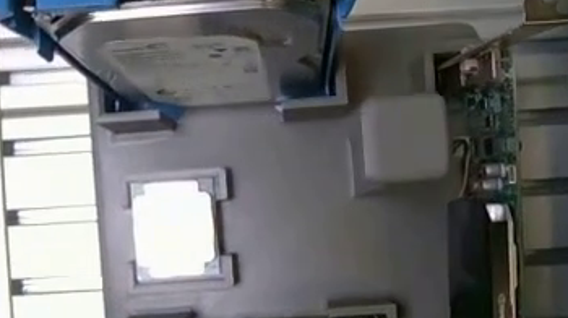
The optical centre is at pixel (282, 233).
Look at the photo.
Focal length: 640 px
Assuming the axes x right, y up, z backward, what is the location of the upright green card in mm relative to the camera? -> (89, 3, -284)
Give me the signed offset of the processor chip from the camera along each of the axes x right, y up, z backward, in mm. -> (-58, 0, -342)
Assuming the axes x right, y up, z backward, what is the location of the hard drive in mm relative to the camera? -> (-36, 70, -251)
